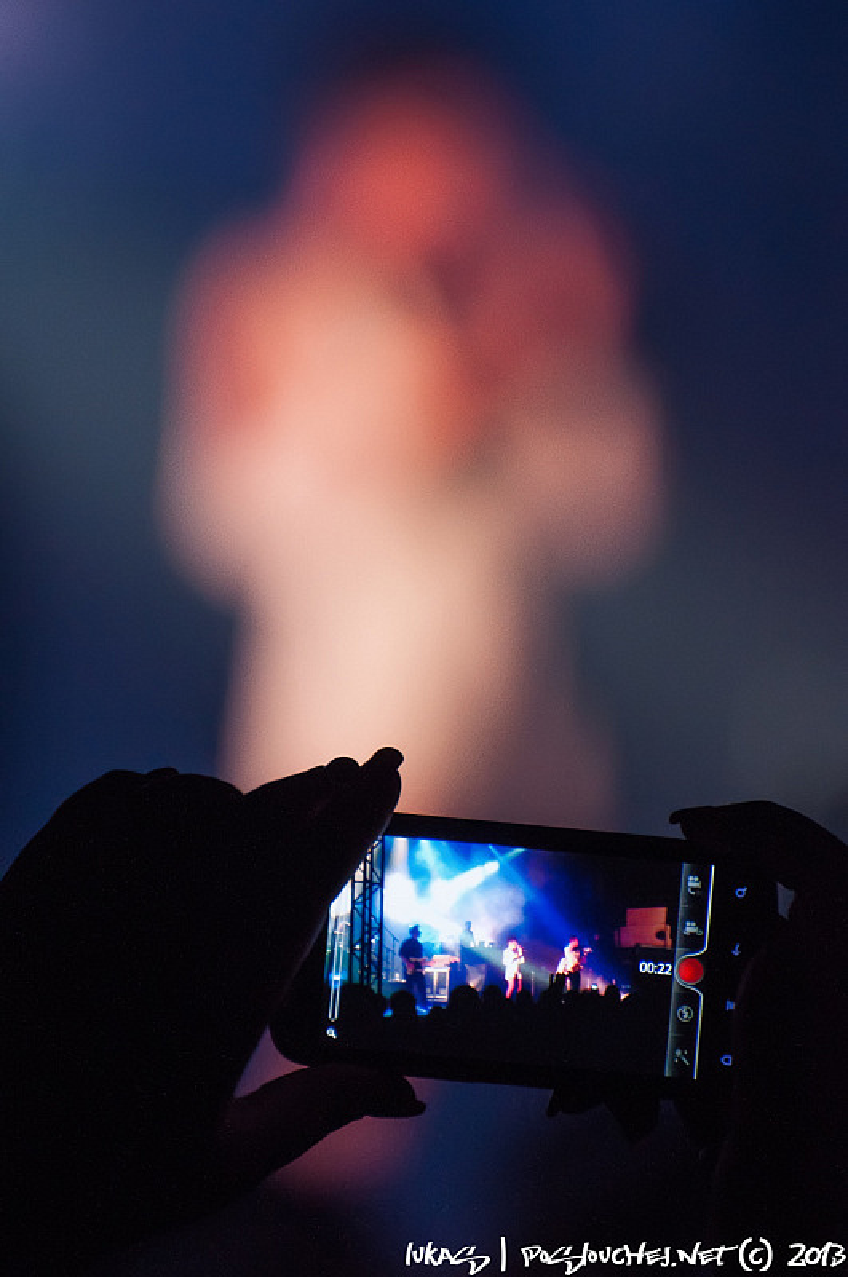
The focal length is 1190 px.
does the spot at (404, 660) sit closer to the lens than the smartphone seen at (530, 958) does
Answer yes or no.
no
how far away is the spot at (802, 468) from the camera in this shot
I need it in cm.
roughly 37 cm
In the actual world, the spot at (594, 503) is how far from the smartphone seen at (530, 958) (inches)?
roughly 6 in
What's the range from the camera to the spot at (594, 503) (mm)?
roughly 372 mm
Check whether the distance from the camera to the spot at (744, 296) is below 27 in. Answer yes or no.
yes
